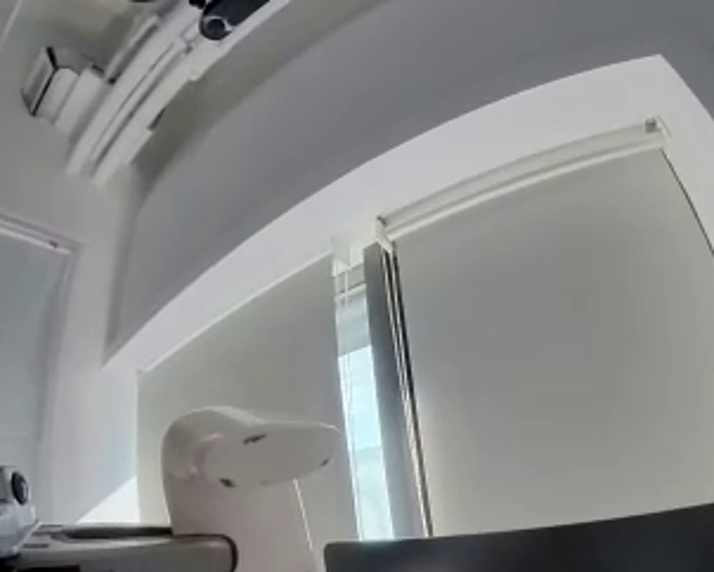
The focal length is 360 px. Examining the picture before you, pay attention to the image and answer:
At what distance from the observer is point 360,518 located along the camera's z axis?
2.179 feet

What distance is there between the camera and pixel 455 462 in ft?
2.08

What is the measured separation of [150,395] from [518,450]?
152.4cm

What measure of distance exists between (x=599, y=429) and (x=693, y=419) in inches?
6.77

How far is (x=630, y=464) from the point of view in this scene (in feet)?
1.43

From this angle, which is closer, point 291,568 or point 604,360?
point 291,568

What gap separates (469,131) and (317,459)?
759 mm

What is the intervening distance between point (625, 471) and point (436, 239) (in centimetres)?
66.6

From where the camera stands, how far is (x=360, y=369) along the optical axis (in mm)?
889

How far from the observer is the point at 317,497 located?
741mm

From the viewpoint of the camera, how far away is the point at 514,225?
77.8 centimetres

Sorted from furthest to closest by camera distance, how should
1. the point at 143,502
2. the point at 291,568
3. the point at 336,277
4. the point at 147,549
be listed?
1. the point at 143,502
2. the point at 336,277
3. the point at 291,568
4. the point at 147,549

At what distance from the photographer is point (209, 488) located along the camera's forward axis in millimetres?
160

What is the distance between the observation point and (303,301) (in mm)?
1024

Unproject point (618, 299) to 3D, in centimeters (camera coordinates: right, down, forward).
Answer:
(48.4, -0.6, 57.4)

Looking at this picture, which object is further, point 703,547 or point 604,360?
point 604,360

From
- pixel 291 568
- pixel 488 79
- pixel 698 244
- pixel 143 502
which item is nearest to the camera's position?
pixel 291 568

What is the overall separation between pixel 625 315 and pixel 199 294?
3.879 feet

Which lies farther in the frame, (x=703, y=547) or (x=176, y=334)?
(x=176, y=334)

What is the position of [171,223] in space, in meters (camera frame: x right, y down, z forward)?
(-0.780, -0.292, 1.561)

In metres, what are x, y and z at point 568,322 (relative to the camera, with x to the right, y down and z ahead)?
(0.401, 0.051, 0.614)

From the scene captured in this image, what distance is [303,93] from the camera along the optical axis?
1.28 m

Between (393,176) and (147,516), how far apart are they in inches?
60.69
